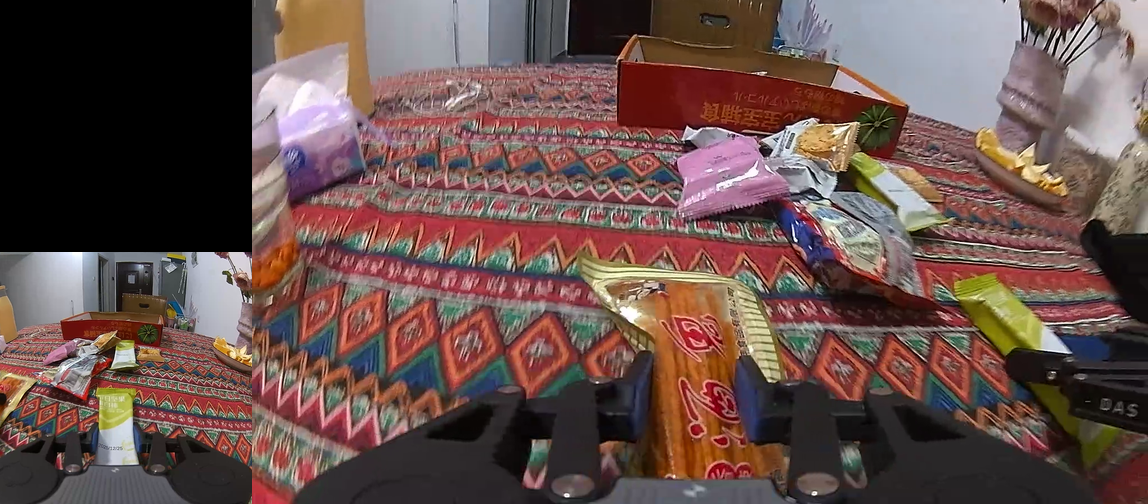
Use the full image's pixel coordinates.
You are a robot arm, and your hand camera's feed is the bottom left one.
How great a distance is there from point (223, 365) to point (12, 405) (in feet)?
1.670

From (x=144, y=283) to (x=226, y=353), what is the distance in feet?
15.212

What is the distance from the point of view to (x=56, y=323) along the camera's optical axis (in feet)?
2.444

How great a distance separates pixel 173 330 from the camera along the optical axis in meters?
0.636

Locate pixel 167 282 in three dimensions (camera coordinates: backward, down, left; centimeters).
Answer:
(-240.5, -196.8, -87.7)

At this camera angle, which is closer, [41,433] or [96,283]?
[41,433]

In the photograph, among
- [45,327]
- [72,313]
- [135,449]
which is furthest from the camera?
[72,313]

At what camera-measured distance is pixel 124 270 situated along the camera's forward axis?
12.228ft

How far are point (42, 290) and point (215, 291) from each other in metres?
3.247

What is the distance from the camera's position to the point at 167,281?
2380mm

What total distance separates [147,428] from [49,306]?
3434 mm

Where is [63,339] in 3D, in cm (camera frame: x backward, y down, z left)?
(-46.2, -14.0, 21.6)

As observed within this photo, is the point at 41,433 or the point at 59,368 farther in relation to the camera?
the point at 59,368

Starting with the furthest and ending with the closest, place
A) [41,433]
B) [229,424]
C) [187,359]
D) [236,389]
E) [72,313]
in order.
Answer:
[72,313] → [187,359] → [236,389] → [229,424] → [41,433]

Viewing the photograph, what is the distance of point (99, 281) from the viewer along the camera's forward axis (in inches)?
119.52

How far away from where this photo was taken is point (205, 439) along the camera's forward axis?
0.154 metres

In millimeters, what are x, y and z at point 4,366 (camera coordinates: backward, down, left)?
(-304, -43, 347)

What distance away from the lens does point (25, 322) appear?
2902mm

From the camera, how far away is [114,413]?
5.81 inches

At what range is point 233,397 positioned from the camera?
228 mm

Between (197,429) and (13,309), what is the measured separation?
177.53 inches

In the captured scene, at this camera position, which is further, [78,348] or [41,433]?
[78,348]

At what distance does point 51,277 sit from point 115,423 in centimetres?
343.8
